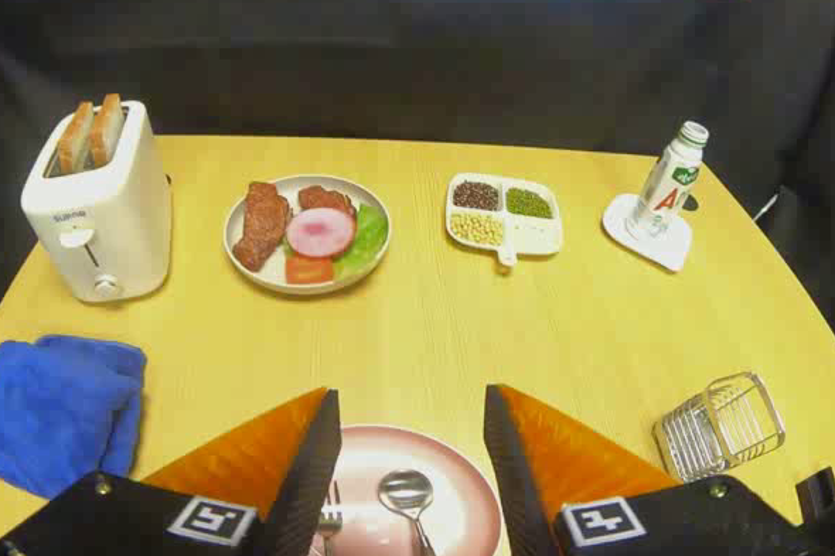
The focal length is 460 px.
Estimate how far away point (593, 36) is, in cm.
66.9
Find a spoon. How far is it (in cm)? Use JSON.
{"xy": [408, 494], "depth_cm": 32.2}
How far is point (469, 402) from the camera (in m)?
0.415
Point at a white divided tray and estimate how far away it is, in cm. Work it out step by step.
Pixel: (534, 235)
Endpoints: (445, 213), (562, 228)
Apparent size = sqrt((562 - 445)^2 + (228 - 213)^2) = 118 px
Real size ≈ 16.7 cm
Distance from the camera = focal length * real size / apparent size = 460 * 16.7 / 118 = 65.1 cm
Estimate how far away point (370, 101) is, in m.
0.736
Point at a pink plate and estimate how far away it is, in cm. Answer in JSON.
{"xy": [377, 546], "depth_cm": 27.8}
